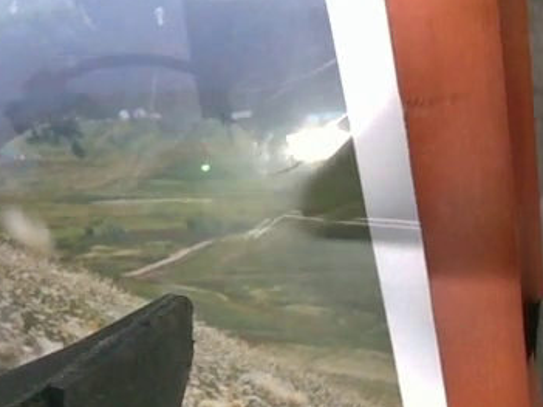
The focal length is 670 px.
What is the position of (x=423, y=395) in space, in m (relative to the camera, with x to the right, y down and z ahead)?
(0.042, 0.054, 0.182)

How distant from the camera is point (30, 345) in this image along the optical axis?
282 mm

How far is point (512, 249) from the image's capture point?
0.425ft

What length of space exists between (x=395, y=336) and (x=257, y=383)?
0.060 m

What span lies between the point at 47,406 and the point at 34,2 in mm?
133

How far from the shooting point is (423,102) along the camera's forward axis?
0.128 m

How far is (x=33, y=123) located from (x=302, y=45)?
10.1 centimetres

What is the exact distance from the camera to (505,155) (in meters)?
0.123

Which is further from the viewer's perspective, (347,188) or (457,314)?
(347,188)

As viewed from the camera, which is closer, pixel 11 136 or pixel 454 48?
pixel 454 48

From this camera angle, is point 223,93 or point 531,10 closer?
point 531,10

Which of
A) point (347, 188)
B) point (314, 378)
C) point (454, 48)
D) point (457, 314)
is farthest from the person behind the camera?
point (314, 378)

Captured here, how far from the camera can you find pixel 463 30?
118 mm

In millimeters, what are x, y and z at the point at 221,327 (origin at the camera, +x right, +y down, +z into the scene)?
(-15, 39, 215)

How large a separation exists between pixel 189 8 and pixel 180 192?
2.12 inches

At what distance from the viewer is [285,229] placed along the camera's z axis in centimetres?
18.2

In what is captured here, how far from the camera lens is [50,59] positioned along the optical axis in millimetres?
200

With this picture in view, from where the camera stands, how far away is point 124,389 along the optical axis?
0.115 metres

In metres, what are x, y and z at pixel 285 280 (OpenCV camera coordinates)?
(0.005, 0.022, 0.190)

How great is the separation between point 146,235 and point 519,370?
12.1 centimetres

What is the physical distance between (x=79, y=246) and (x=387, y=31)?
14.5 cm

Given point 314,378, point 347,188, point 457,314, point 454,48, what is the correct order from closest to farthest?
1. point 454,48
2. point 457,314
3. point 347,188
4. point 314,378

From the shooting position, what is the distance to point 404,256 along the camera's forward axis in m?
0.164
